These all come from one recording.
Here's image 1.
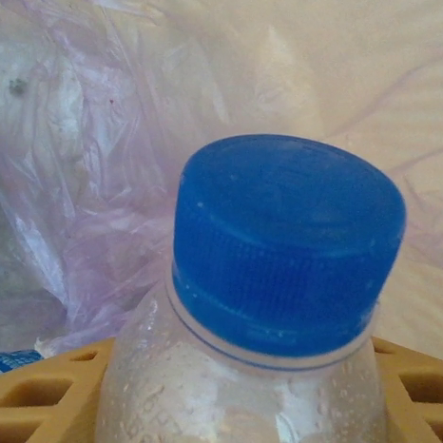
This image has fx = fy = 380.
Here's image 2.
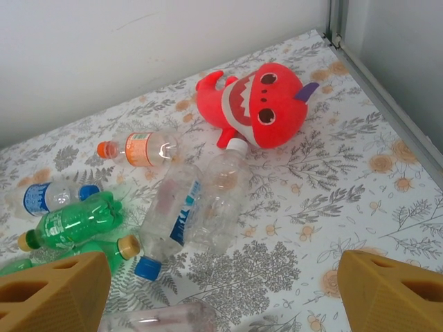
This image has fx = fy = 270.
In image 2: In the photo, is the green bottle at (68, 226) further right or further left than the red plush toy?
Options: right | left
left
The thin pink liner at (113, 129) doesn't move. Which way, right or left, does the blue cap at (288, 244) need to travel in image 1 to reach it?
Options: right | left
left
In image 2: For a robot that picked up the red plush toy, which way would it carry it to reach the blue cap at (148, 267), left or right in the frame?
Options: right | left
left
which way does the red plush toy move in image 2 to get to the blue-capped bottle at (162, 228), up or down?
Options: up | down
down
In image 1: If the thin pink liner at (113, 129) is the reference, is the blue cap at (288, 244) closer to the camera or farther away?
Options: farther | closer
closer
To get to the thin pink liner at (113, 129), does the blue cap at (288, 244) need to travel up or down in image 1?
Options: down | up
up
